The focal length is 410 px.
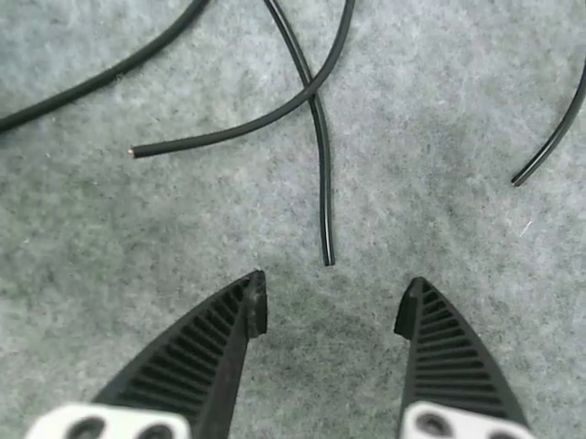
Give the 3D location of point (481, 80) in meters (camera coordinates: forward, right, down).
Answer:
(0.162, 0.070, -0.055)

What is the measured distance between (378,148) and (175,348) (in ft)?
0.325

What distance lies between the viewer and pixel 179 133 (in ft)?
0.452

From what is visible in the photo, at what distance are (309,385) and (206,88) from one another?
0.107 meters

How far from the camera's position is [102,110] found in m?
0.133

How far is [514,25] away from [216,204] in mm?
139

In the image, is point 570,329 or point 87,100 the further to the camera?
point 570,329

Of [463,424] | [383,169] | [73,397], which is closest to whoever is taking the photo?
[463,424]

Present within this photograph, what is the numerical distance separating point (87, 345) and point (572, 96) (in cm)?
20.4

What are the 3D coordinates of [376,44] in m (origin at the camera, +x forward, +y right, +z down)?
(0.155, 0.028, -0.066)

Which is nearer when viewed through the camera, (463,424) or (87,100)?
(463,424)

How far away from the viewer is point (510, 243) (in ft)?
0.528

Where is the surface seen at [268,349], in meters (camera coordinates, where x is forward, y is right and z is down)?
(0.139, -0.011, 0.044)

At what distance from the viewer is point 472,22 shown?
0.163m

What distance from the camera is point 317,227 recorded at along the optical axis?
0.478 ft

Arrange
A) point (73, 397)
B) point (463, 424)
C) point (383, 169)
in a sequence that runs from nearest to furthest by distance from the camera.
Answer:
point (463, 424) → point (73, 397) → point (383, 169)

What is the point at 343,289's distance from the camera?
0.146m

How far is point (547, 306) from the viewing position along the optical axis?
0.533 ft

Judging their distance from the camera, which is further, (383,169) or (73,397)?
(383,169)

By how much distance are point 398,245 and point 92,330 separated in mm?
106

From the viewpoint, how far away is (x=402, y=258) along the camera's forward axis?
0.151 m

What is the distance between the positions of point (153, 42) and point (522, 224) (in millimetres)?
150

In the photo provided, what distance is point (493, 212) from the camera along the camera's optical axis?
160mm
